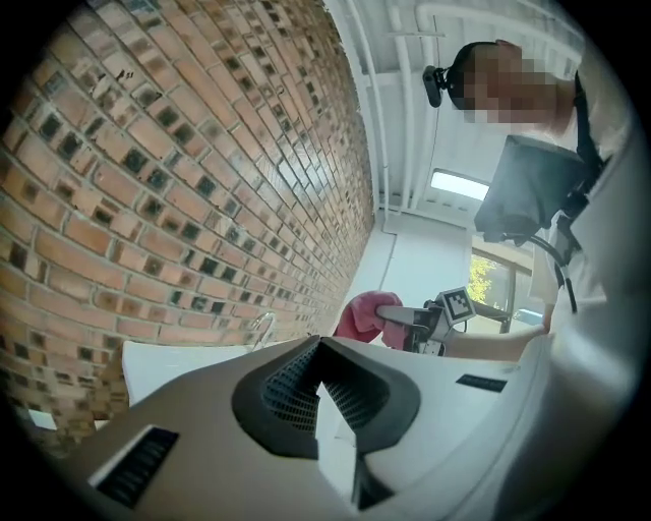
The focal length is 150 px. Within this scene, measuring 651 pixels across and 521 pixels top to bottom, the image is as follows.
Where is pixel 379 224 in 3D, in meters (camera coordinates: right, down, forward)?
(0.837, -0.504, 2.153)

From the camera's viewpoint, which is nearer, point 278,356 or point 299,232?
point 278,356

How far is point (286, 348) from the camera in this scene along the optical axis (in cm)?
8.4

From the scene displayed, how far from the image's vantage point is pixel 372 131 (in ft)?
3.466

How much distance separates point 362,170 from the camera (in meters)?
1.185

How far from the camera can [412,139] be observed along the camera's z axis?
1.070m

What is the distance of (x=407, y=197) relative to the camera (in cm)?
174.2

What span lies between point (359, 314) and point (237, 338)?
0.558 meters

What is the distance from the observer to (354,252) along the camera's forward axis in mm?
1647

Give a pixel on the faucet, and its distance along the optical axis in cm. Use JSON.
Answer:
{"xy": [267, 334], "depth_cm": 62.1}

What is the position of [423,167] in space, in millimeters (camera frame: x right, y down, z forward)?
(1045, -949, 1290)

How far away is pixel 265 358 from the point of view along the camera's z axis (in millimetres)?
70

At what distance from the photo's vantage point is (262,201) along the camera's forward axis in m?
0.494

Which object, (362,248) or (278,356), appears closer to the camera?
(278,356)

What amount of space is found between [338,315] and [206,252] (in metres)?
1.730

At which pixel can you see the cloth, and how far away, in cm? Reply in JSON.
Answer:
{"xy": [358, 316], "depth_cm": 30.4}

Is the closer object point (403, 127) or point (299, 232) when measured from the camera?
point (299, 232)

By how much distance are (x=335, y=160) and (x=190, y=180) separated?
2.434ft

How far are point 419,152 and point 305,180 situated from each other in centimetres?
147.6
